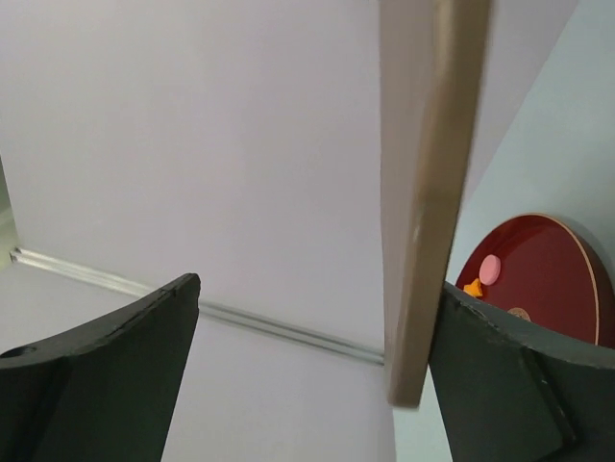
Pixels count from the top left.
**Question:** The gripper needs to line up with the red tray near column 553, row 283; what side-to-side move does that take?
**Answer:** Right: 27.0 cm.

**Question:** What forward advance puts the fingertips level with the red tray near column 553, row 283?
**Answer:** 13.6 cm.

